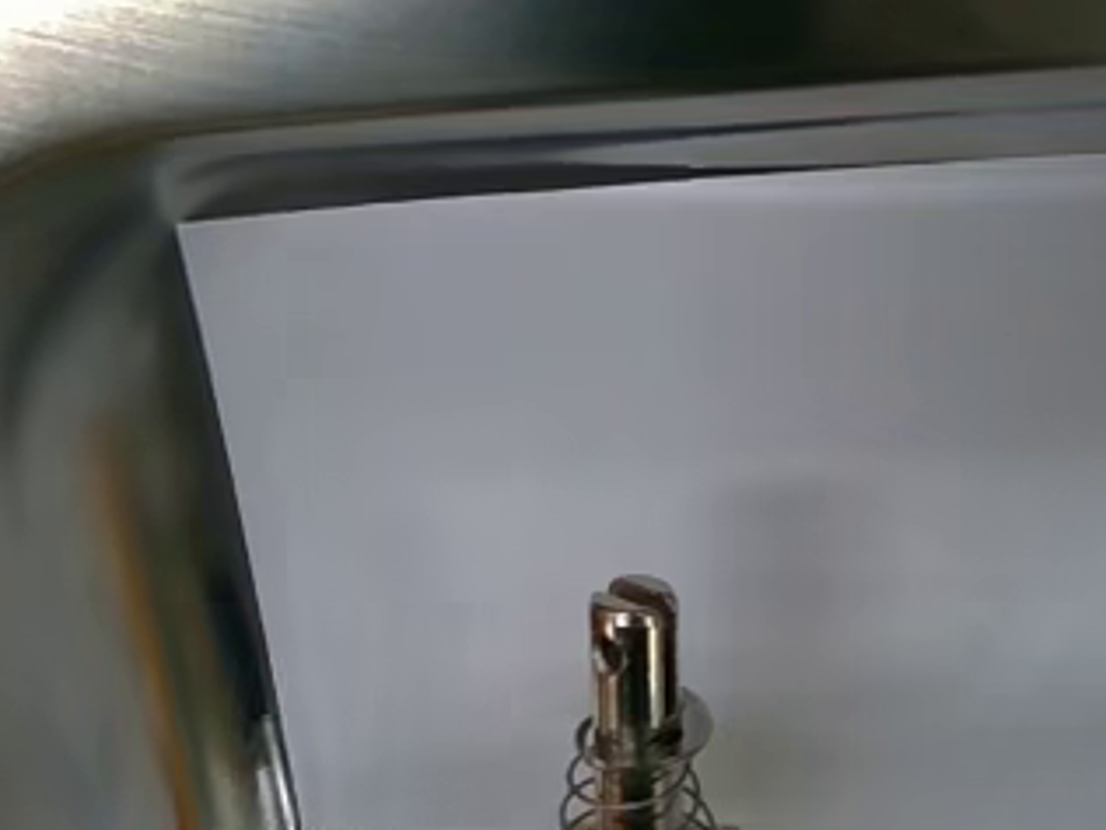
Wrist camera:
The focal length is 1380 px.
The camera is 11 cm above the table.
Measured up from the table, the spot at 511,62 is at 3 cm.
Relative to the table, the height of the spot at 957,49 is 3 cm.
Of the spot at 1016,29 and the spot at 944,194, the spot at 1016,29 is higher.
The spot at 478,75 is 3 cm above the table.
